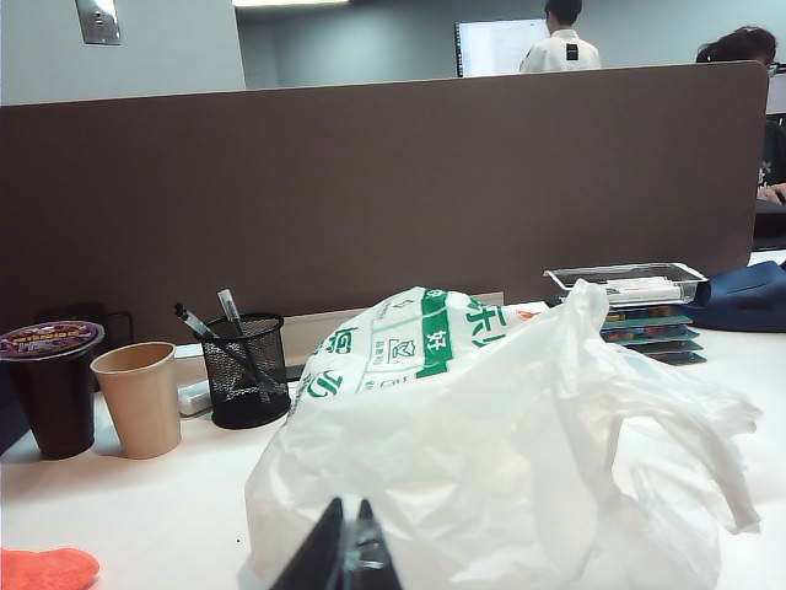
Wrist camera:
How far apart are the jaw tips and the bag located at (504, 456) (cm)? Answer in JSON.
Answer:
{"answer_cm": 25.3}
